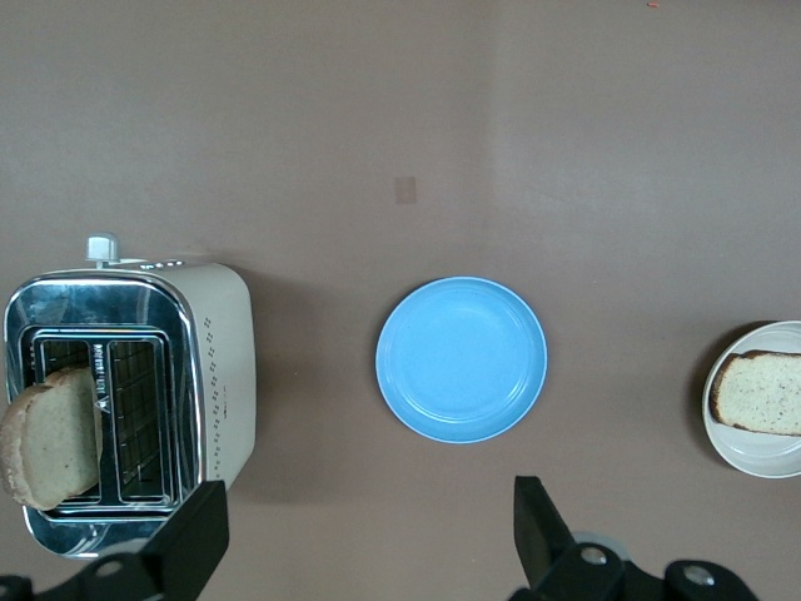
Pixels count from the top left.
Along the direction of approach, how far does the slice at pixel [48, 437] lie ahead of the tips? 8.0in
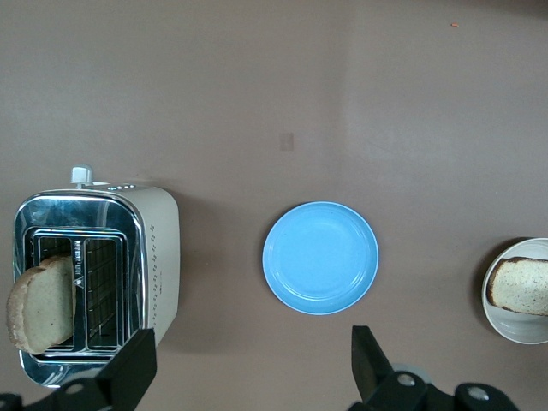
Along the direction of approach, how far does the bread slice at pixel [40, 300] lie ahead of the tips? 7.9in
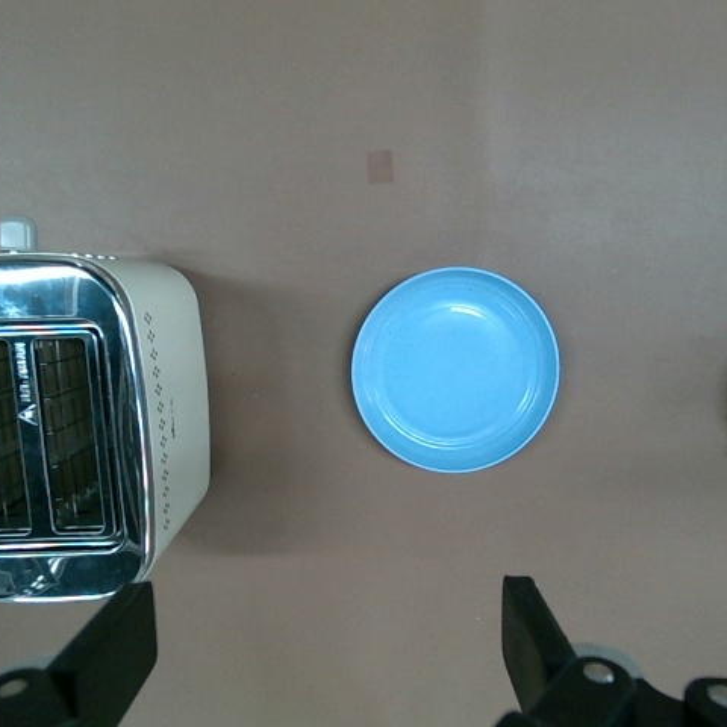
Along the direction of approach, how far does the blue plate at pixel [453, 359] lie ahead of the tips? 16.3in
